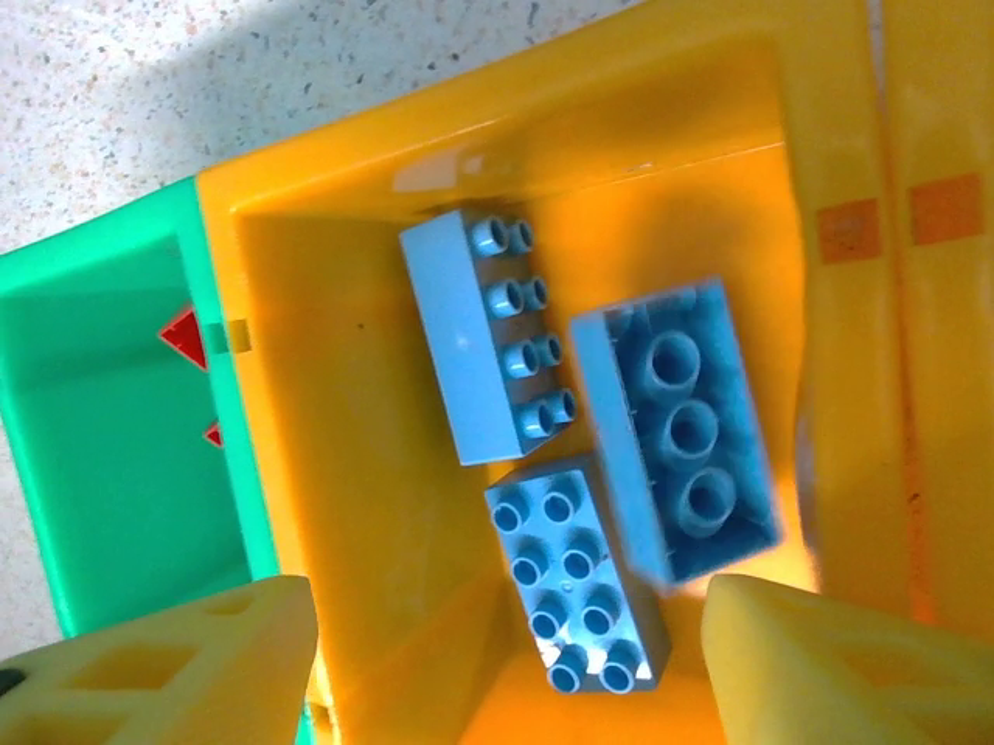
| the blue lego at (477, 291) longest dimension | 6.2 cm |
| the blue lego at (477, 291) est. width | 3.1 cm |
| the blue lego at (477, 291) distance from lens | 14.9 cm |
